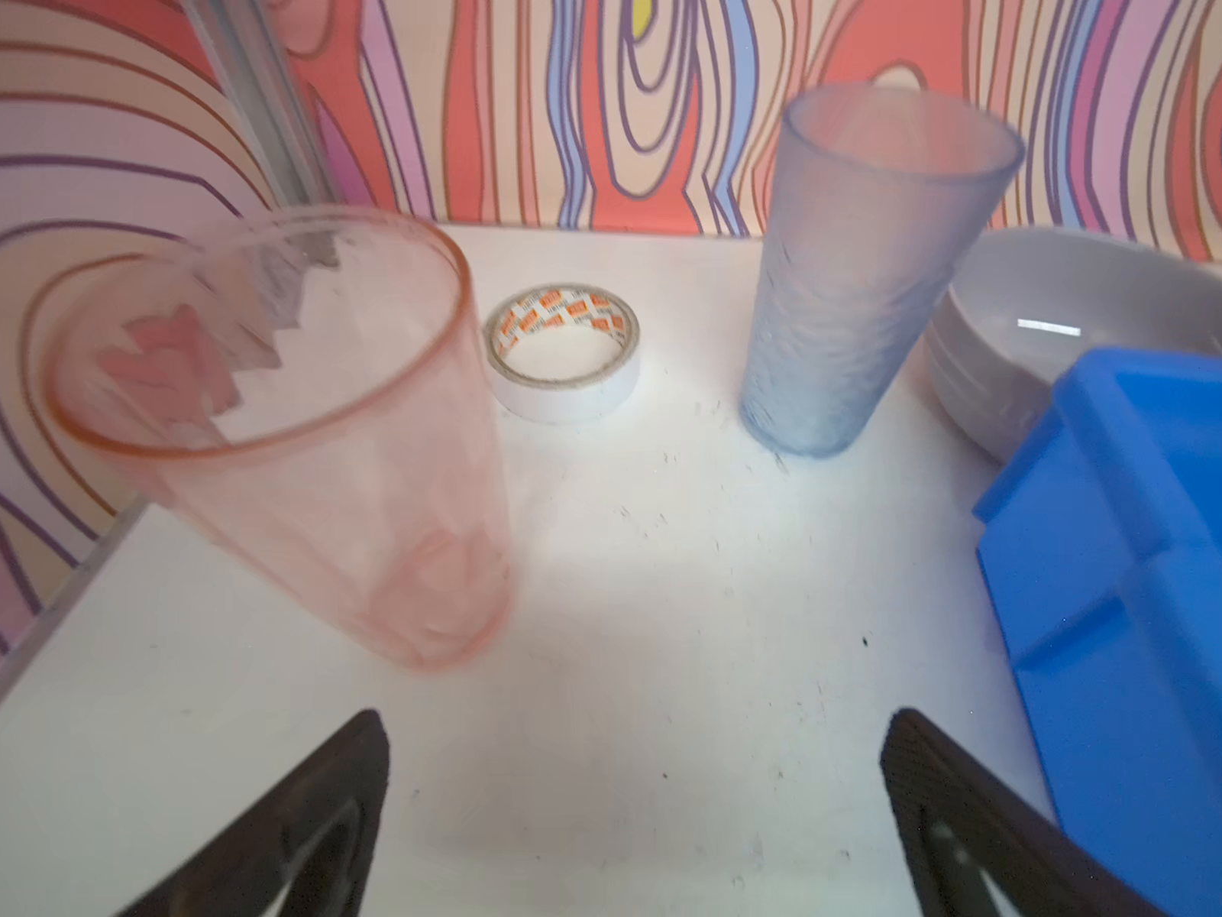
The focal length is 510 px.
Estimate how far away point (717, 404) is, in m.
0.296
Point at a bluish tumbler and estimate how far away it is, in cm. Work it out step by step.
Pixel: (860, 277)
Edges: (768, 214), (931, 312)
Size in pixels = √((931 − 768)² + (312 − 214)²) = 190 px
Real size ≈ 7.3 cm
Distance from the camera = focal length × real size / size in pixels = 510 × 7.3 / 190 = 19.6 cm
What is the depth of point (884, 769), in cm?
9.6
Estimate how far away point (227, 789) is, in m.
0.177
